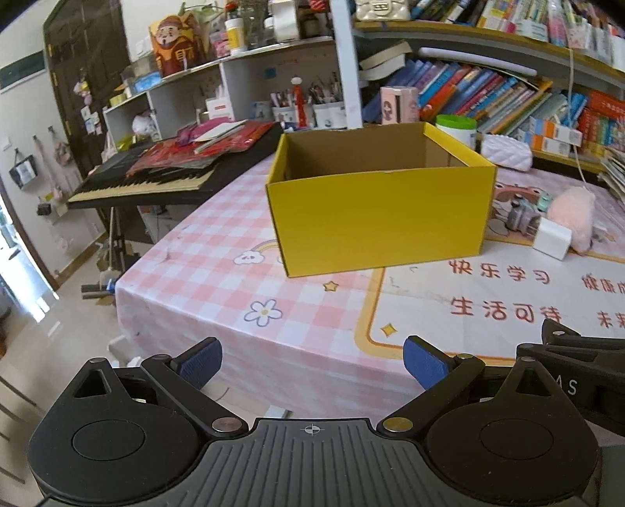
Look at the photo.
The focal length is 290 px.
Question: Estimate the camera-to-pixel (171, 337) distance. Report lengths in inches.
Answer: Approximately 14 inches.

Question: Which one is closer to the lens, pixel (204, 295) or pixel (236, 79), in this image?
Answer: Pixel (204, 295).

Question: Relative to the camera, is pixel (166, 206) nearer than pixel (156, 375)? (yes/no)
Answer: No.

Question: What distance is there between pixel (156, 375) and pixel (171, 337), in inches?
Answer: Approximately 13 inches.

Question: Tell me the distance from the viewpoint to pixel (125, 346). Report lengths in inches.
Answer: Approximately 41 inches.

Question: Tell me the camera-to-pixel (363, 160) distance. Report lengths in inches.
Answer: Approximately 18 inches.

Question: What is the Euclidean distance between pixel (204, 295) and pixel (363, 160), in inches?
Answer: Approximately 13 inches.

